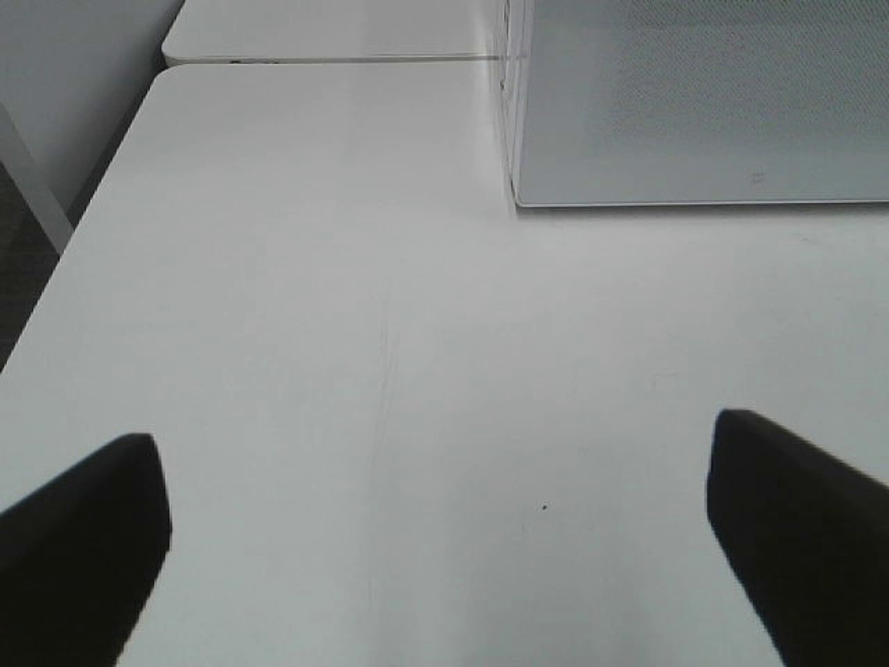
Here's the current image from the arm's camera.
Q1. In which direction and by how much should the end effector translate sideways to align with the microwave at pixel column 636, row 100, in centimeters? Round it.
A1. right by 14 centimeters

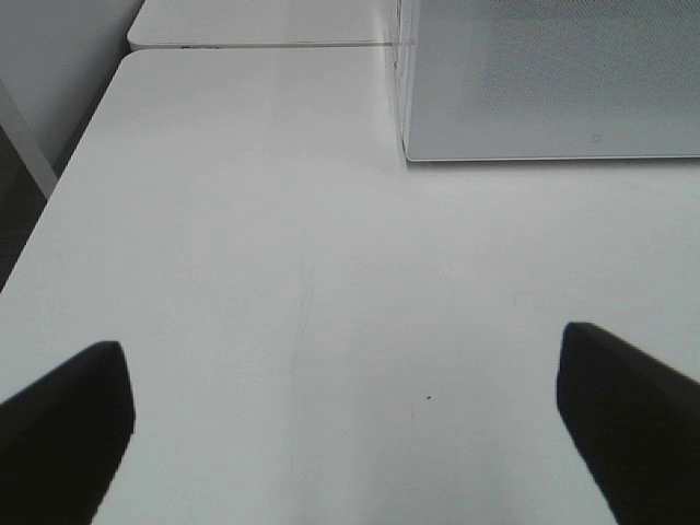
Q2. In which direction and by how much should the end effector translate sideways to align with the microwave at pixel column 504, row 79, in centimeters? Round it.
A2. right by 14 centimeters

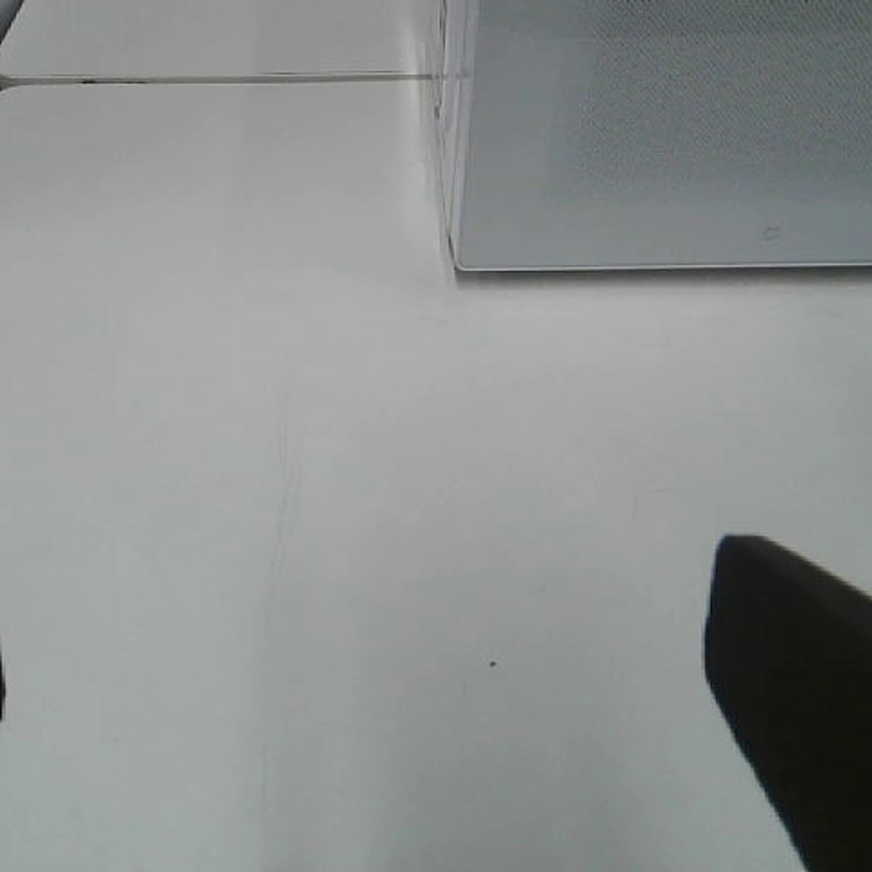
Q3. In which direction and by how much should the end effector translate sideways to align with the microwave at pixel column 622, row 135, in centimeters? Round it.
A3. right by 14 centimeters

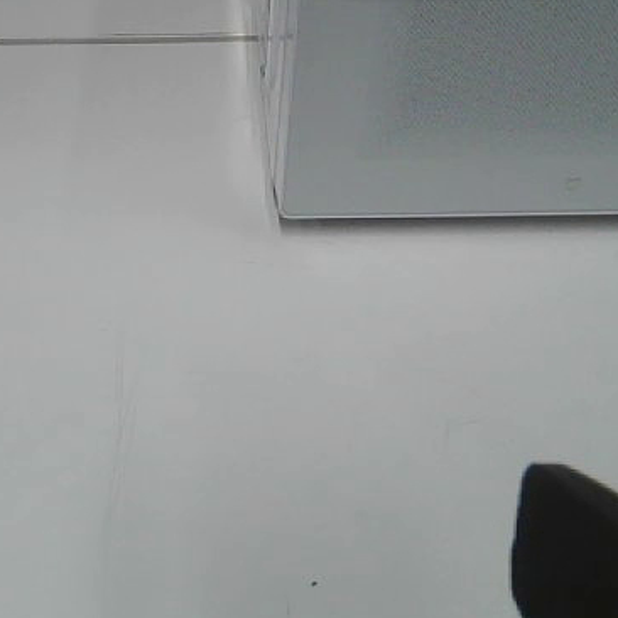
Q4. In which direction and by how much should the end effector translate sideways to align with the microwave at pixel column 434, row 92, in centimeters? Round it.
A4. right by 14 centimeters

